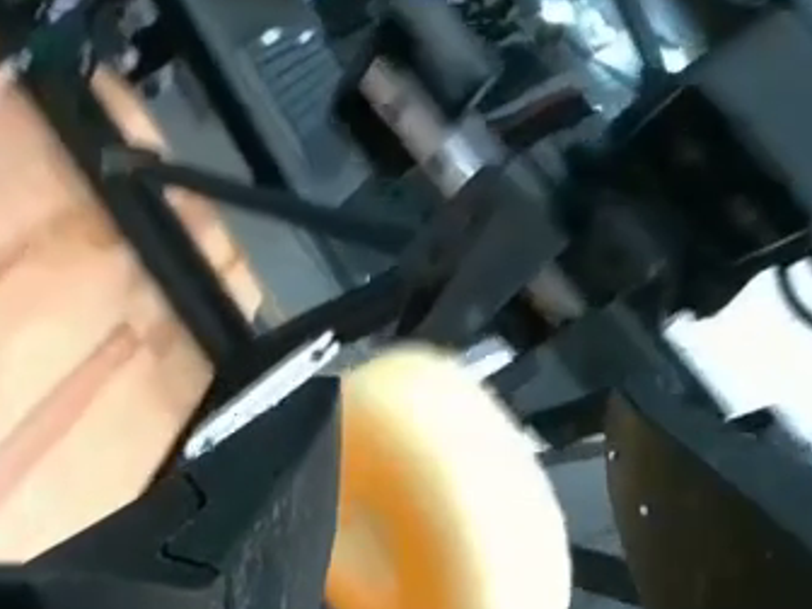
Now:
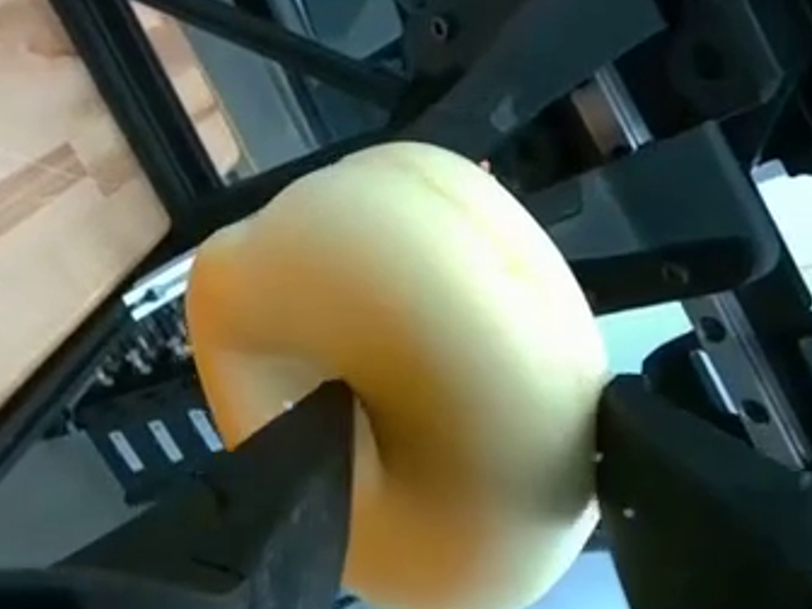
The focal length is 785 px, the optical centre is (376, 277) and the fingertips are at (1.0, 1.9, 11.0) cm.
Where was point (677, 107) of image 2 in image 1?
[598, 287]
